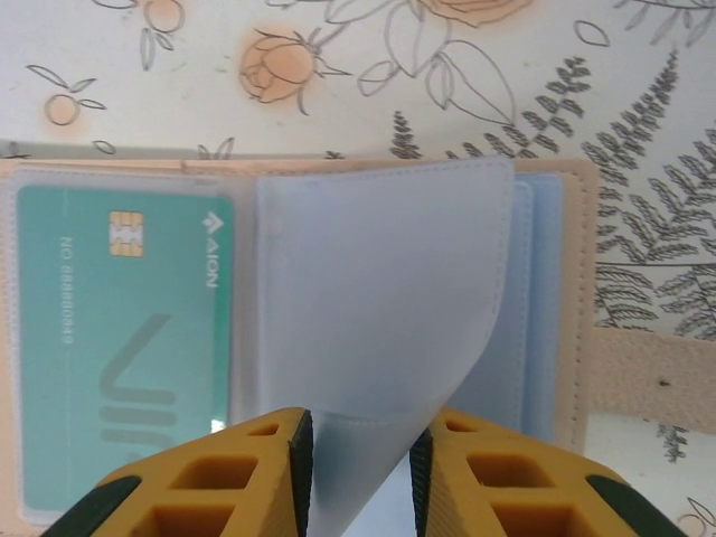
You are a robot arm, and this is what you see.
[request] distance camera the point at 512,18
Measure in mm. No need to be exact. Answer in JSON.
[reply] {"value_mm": 107}
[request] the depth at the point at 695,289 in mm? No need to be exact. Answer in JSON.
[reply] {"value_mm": 110}
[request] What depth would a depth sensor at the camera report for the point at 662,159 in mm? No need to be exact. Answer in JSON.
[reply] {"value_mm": 108}
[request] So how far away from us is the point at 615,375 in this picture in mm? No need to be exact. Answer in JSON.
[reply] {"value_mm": 113}
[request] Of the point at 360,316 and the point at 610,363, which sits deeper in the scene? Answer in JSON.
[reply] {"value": "point at 610,363"}
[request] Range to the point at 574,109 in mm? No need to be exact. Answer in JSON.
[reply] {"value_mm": 108}
